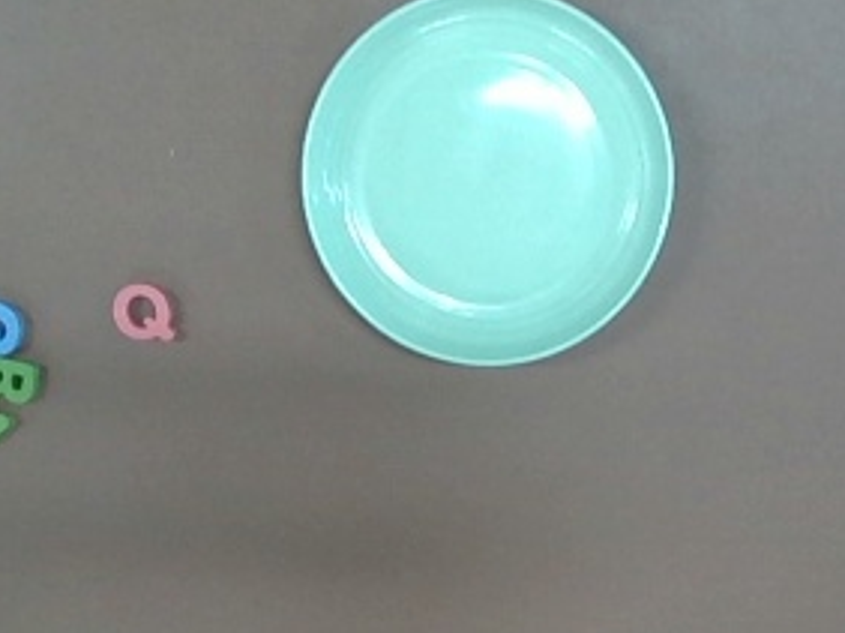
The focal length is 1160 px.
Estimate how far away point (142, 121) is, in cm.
64.2
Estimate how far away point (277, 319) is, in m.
0.664
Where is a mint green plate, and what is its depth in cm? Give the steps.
Position in the image: (483, 157)
Endpoints: (304, 175), (672, 175)
Size in pixels = 672 − 304 = 368 px
True size ≈ 19.7 cm
Distance = focal length × true size / size in pixels = 1160 × 19.7 / 368 = 62.1 cm
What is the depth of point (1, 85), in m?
0.640
